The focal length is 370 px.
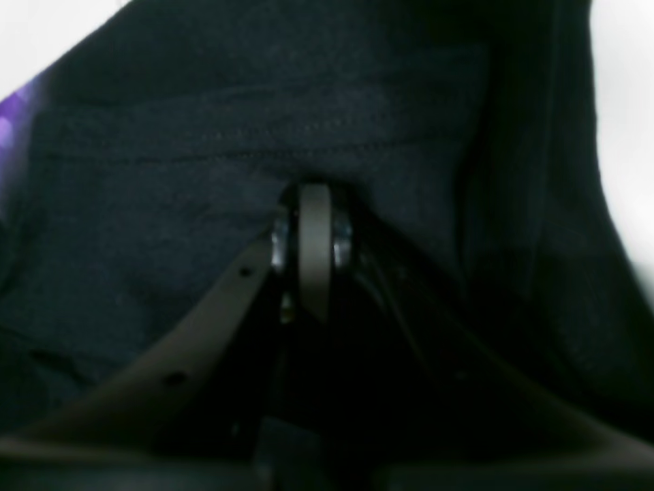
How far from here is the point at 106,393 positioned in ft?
0.176

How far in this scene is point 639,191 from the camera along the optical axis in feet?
0.346

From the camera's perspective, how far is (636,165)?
104 millimetres

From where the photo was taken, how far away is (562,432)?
4.9cm

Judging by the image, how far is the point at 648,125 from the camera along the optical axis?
0.334 ft

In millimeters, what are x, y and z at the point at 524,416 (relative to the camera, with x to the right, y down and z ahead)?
(27, 23, 52)

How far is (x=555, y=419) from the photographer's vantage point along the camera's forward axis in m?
0.051

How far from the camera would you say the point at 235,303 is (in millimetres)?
74

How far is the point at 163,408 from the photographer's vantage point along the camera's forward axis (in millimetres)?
51

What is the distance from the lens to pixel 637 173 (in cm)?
10.5
